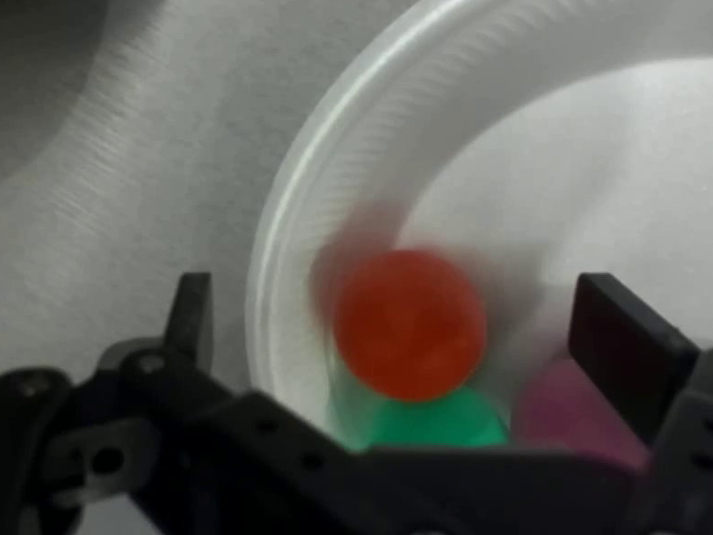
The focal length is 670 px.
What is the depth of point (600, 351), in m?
0.15
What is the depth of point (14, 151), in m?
0.23
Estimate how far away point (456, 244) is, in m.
0.19
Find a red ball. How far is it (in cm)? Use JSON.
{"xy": [408, 313], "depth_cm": 16.6}
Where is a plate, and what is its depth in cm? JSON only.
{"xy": [578, 124], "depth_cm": 17.0}
